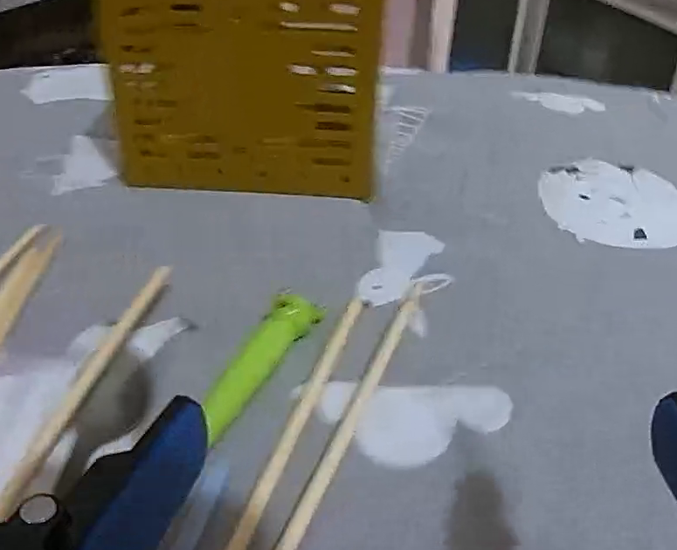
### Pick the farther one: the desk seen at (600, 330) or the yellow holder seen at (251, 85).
The yellow holder

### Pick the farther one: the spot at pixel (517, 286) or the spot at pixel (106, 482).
The spot at pixel (517, 286)

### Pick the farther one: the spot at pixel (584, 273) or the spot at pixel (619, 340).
The spot at pixel (584, 273)

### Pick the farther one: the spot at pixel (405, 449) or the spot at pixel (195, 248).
The spot at pixel (195, 248)

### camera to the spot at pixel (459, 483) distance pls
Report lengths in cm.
17.2 centimeters

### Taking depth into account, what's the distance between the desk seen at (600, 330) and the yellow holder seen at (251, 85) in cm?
20.7 centimeters

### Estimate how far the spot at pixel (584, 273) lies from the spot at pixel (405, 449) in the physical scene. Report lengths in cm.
13.5 centimeters

